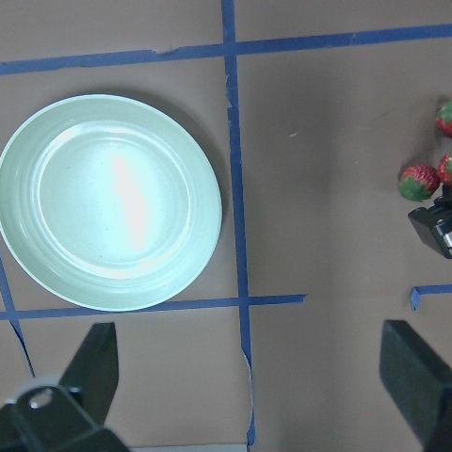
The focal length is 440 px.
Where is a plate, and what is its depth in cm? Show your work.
Position in the image: (107, 201)
Opposite edges: (26, 121), (189, 284)
Apparent size = sqrt((189 - 26)^2 + (284 - 121)^2) = 231 px
Physical size: about 19.6 cm
Depth = focal length * physical size / apparent size = 440 * 19.6 / 231 = 37.3 cm
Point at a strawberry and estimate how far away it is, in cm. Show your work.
Position in the image: (419, 183)
Opposite edges: (419, 164), (419, 200)
Apparent size = 200 - 164 = 36 px
Physical size: about 3.0 cm
Depth = focal length * physical size / apparent size = 440 * 3.0 / 36 = 36.7 cm
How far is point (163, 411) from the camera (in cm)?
49.4
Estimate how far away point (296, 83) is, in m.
0.37
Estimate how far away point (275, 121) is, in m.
0.38
